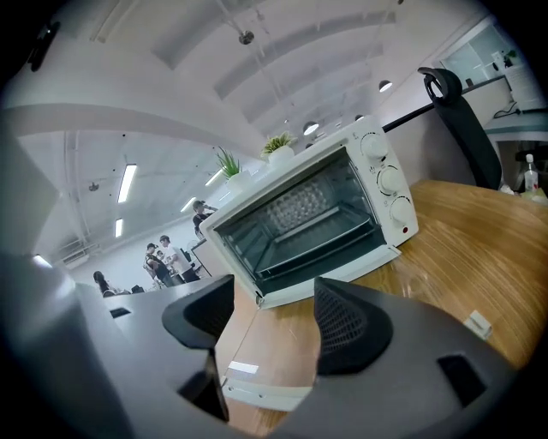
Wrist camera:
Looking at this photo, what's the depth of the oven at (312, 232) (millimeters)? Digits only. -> 416
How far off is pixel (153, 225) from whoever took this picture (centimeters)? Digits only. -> 444.8
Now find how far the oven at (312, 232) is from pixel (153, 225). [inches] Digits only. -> 266.1
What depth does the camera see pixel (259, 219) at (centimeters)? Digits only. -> 49.5
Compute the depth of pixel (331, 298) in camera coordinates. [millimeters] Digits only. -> 64
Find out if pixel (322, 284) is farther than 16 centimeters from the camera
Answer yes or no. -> no
